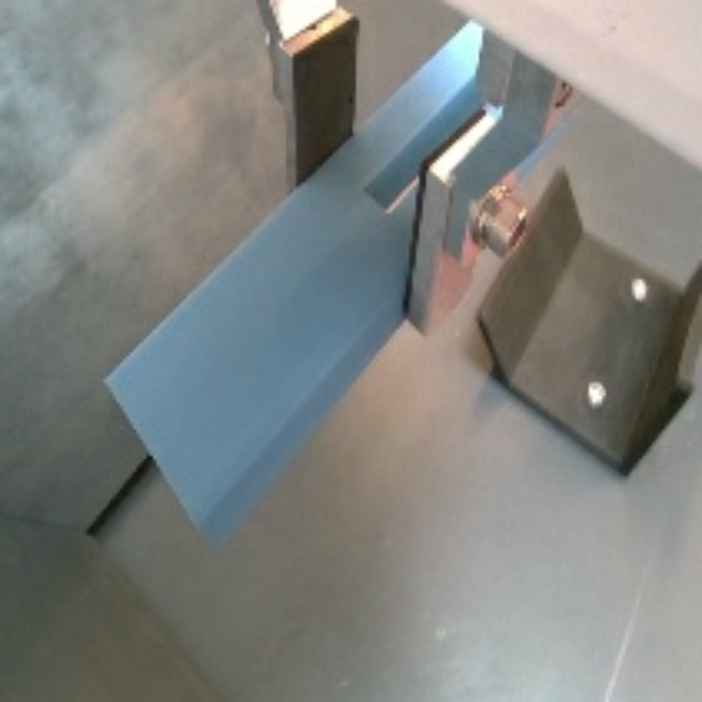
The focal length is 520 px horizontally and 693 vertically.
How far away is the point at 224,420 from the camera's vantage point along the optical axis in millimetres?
120

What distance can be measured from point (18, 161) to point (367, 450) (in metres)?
0.223

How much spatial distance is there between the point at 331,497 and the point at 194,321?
0.596 feet

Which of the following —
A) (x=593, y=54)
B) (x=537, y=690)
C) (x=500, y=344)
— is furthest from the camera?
(x=500, y=344)

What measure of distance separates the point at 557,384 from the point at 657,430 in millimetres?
63

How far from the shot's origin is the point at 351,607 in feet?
0.891

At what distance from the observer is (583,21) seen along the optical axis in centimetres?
6.3

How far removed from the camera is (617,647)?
0.264 m

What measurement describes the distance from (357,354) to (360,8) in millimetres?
333

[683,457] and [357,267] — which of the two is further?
[683,457]

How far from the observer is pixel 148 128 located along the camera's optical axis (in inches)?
11.92

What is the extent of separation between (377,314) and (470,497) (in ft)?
0.621

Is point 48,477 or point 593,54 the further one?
point 48,477

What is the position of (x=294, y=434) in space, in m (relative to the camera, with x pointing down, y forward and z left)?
(0.015, 0.124, 0.013)

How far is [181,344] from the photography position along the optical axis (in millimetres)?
129

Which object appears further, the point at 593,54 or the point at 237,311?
the point at 237,311

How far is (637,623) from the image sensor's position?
26.8 cm

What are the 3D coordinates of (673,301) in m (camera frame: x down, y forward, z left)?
(-0.025, 0.349, -0.215)

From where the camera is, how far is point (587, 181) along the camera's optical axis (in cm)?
40.7

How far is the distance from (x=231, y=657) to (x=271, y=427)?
18.0cm

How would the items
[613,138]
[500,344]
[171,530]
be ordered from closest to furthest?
[171,530], [500,344], [613,138]

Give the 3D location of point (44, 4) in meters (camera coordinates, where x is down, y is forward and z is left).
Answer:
(-0.141, 0.274, 0.166)

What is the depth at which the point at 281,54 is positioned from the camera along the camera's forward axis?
131 millimetres
